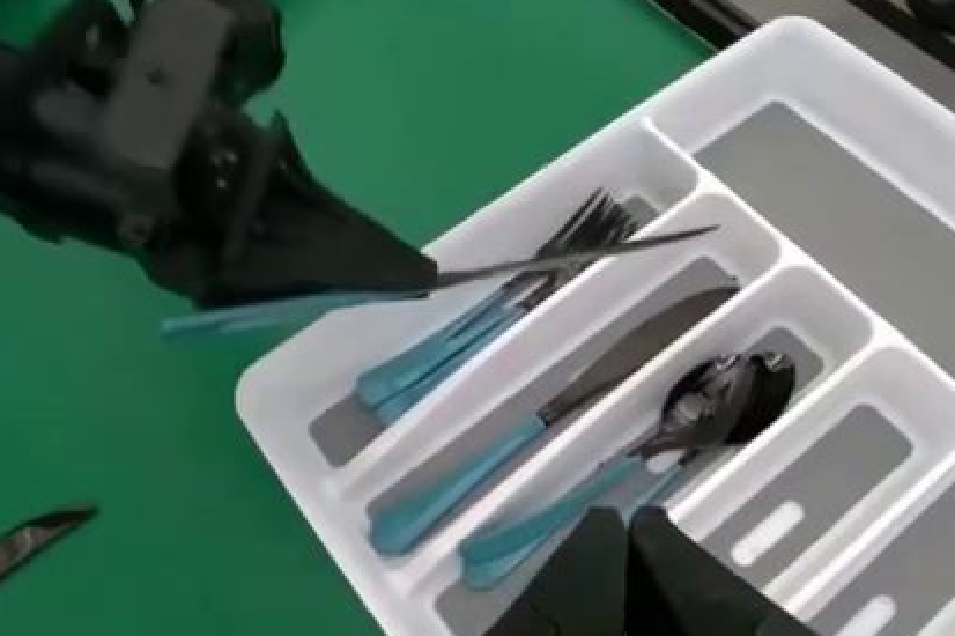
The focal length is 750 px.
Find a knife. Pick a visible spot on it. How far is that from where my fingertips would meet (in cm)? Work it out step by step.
Where the fingertips would meet: at (623, 532), depth ≈ 10.9 cm
Knife: at (405, 519), depth ≈ 36.2 cm
Ahead = object depth − fingertip depth = 36.2 − 10.9 = 25.3 cm
Right of the fingertips ≈ -8.1 cm
Down from the fingertips ≈ 3.7 cm
Distance = √(ahead² + right² + down²) = √(25.3² + (-8.1)² + 3.7²) = 26.8 cm
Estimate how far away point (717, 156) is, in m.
0.450
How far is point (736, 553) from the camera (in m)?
0.344
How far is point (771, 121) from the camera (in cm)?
45.9
